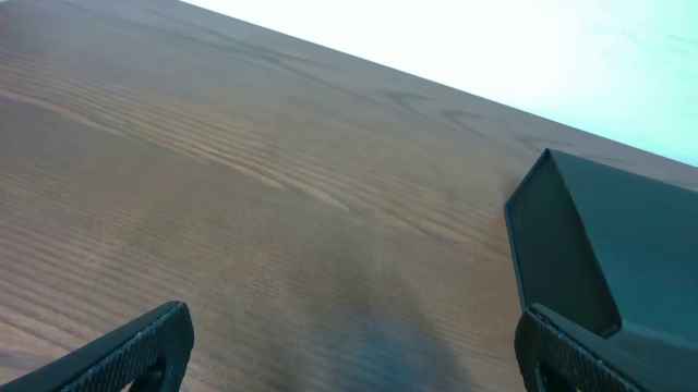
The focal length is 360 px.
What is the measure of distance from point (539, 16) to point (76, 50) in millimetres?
613

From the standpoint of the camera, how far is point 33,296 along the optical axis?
0.695ft

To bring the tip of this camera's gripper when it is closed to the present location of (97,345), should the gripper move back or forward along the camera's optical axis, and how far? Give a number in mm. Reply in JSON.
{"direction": "back", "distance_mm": 28}

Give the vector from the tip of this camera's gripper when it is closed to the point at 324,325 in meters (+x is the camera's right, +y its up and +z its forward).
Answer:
(-0.018, -0.054, 0.146)

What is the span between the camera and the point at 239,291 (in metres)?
0.24

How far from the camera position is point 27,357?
0.624 feet

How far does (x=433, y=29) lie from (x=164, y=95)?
40.3 cm

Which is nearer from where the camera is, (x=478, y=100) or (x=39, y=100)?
(x=39, y=100)

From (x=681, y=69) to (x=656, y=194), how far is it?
0.36 m

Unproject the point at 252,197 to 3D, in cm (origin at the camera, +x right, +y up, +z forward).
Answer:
(-8.7, -0.1, 31.0)

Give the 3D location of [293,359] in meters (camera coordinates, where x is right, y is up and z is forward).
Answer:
(-0.036, -0.102, 0.221)

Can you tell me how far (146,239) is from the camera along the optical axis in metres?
0.26

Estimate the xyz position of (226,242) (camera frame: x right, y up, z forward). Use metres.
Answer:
(-0.096, -0.035, 0.271)

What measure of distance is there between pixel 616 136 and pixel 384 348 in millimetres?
587

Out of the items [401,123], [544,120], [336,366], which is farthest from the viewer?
[544,120]

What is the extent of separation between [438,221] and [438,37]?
13.96 inches

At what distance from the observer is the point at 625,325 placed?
19.4 cm

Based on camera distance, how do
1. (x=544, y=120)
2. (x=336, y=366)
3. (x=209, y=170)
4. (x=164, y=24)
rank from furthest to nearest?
(x=544, y=120), (x=164, y=24), (x=209, y=170), (x=336, y=366)

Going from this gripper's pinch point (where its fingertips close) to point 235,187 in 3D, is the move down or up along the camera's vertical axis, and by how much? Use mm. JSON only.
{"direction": "up", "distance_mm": 41}

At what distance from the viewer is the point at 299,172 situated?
0.35 meters

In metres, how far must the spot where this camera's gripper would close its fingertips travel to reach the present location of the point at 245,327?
0.16

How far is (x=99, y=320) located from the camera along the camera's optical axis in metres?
0.21

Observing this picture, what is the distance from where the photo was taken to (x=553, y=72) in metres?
0.55

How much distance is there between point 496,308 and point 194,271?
0.763 ft

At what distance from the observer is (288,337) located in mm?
230

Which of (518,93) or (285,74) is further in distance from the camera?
(518,93)

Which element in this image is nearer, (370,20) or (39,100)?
(39,100)
